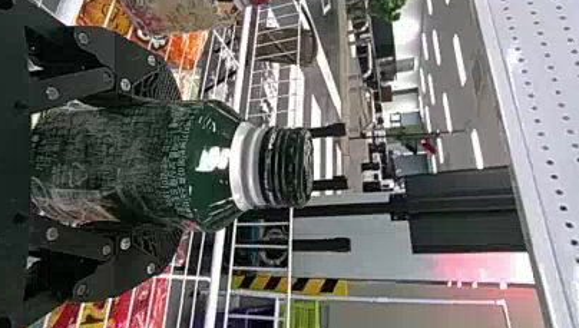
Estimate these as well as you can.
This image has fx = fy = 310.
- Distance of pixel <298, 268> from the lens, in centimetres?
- 205.5 cm
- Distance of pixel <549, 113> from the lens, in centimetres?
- 32.8 cm
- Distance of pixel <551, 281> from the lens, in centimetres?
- 27.7 cm
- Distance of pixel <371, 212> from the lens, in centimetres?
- 125.1 cm
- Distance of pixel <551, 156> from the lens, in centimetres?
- 31.3 cm
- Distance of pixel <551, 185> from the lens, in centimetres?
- 30.4 cm
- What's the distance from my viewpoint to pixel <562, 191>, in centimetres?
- 29.9 cm
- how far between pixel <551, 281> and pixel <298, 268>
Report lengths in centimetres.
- 188.0 cm
